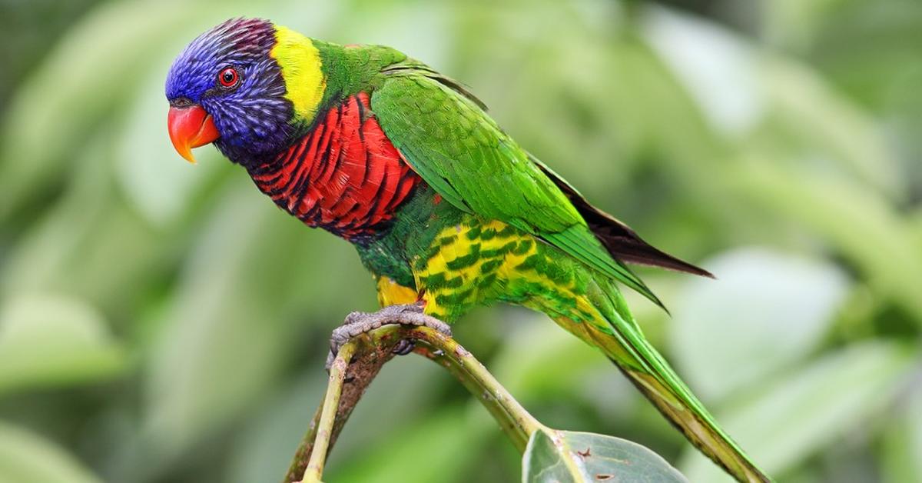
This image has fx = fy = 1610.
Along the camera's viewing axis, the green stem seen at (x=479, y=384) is 57.9 centimeters out.
